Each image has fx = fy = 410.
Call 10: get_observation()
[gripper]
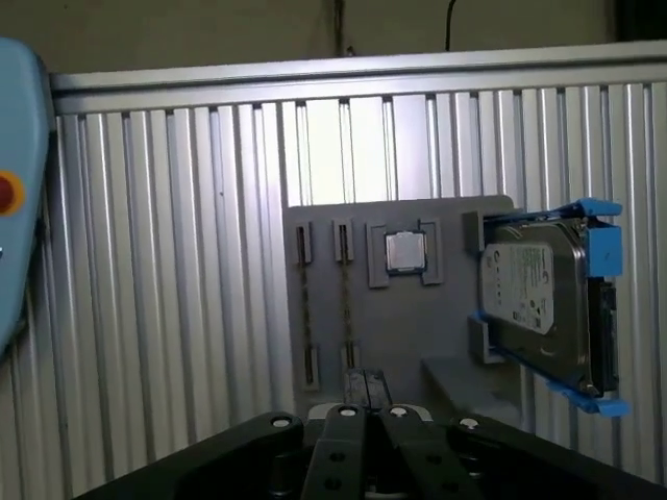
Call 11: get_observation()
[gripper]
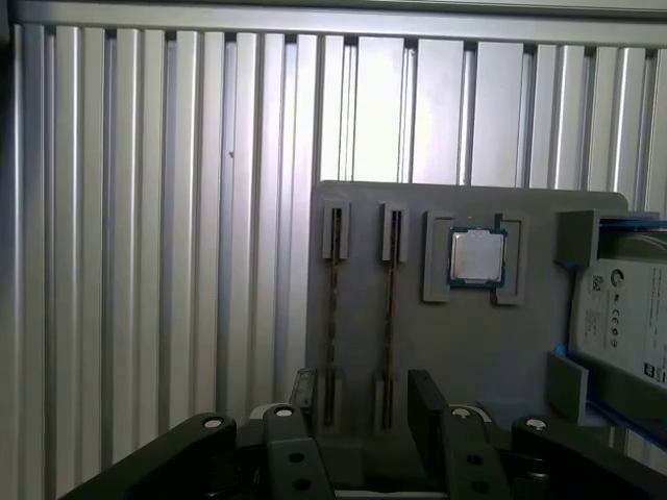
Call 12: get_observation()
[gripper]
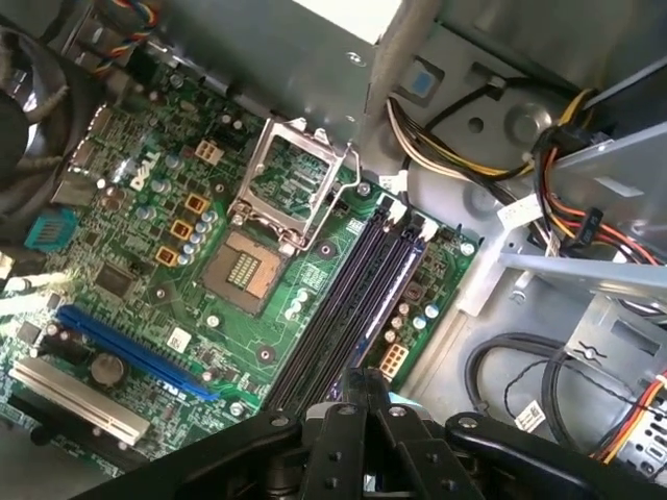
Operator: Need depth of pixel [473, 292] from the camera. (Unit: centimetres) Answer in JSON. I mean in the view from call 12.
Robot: {"result_cm": 26}
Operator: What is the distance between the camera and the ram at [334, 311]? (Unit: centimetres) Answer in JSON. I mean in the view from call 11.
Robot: {"result_cm": 27}
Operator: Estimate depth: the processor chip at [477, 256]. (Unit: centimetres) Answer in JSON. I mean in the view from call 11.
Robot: {"result_cm": 26}
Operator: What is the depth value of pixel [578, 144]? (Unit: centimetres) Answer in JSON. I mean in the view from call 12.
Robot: {"result_cm": 19}
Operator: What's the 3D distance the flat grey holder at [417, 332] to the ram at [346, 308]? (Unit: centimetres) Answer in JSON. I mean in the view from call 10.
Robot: {"result_cm": 7}
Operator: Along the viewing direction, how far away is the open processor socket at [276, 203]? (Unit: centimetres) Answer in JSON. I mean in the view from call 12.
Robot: {"result_cm": 25}
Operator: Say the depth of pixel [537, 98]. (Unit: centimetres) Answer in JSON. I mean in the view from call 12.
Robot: {"result_cm": 26}
